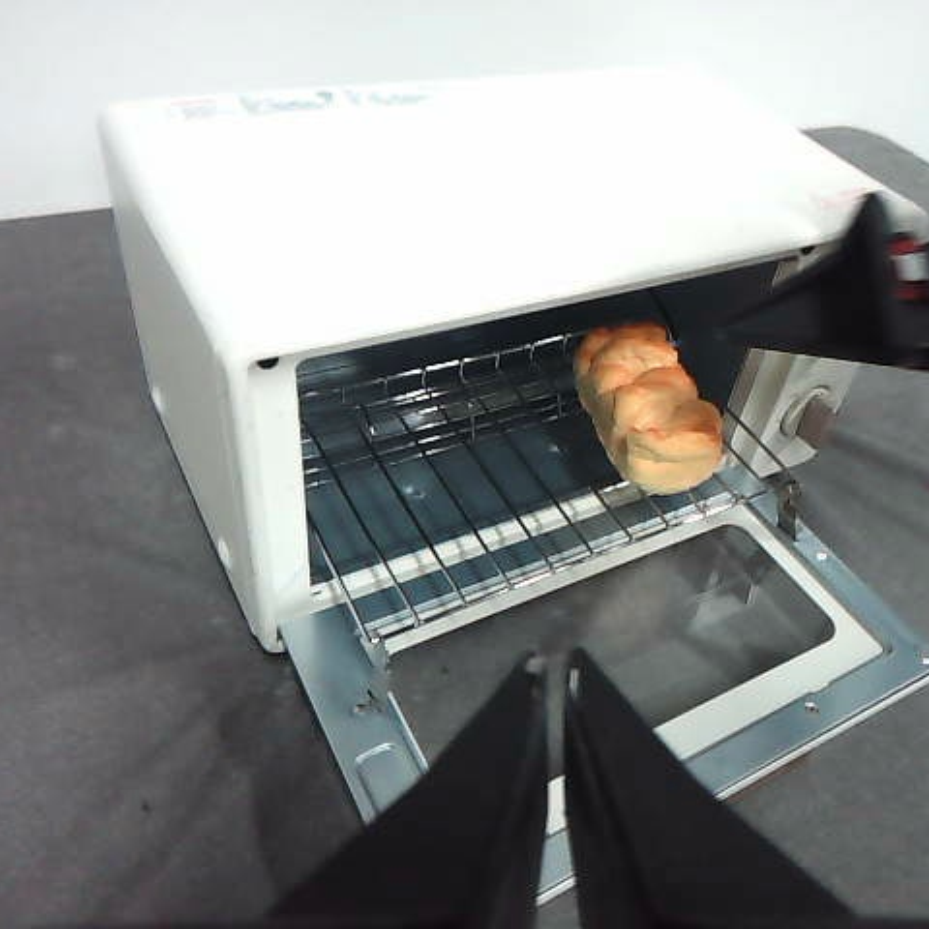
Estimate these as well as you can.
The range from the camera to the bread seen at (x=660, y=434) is 438 millimetres.
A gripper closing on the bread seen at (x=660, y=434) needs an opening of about 56 millimetres.
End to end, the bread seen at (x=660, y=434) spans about 100 millimetres.
